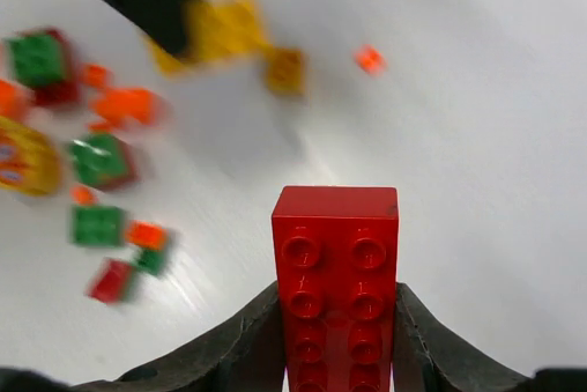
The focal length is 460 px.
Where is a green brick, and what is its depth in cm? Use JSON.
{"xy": [37, 56], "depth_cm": 34.3}
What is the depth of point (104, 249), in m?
0.367
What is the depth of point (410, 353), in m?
0.090
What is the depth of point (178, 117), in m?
0.380
